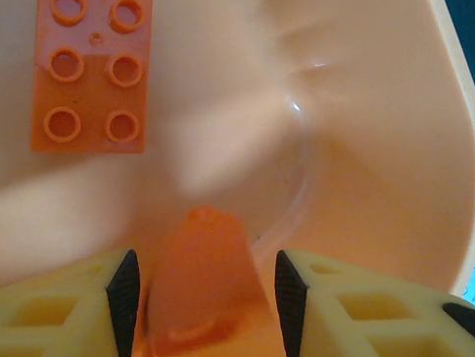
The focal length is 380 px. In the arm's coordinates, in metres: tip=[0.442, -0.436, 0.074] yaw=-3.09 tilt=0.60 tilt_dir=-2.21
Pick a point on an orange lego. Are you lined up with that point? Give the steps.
Orange lego: at (202, 259)
Spot straight below the gripper: (189, 252)
Error right in the picture ≈ 0.003 m
Error up in the picture ≈ -0.001 m
Picture right, in the arm's axes = (cos(yaw), sin(yaw)) = (cos(-3.09), sin(-3.09)) = (-0.999, -0.052)
Picture up, in the arm's axes = (-sin(yaw), cos(yaw)) = (0.052, -0.999)
Move = error right * picture right + error up * picture up = 0.003 * (-0.999, -0.052) + (-0.001) * (0.052, -0.999) = (-0.003, 0.001) m
New position = tip + move = (0.442, -0.436) + (-0.003, 0.001) = (0.439, -0.435) m
Distance to move = sqrt((-0.003)^2 + 0.001^2) = 0.003 m
Lined up (within 0.02 m)? 0.003 < 0.02, so yes
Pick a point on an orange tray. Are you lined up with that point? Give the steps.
Orange tray: at (393, 86)
Spot straight below the gripper: (189, 252)
Error right in the picture ≈ 0.056 m
Error up in the picture ≈ 0.045 m
Picture right, in the arm's axes = (cos(yaw), sin(yaw)) = (cos(-3.09), sin(-3.09)) = (-0.999, -0.052)
Picture up, in the arm's axes = (-sin(yaw), cos(yaw)) = (0.052, -0.999)
Move = error right * picture right + error up * picture up = 0.056 * (-0.999, -0.052) + 0.045 * (0.052, -0.999) = (-0.054, -0.048) m
New position = tip + move = (0.442, -0.436) + (-0.054, -0.048) = (0.388, -0.484) m
Distance to move = sqrt((-0.054)^2 + (-0.048)^2) = 0.072 m
Lined up (within 0.02 m)? 0.072 >= 0.02, so no
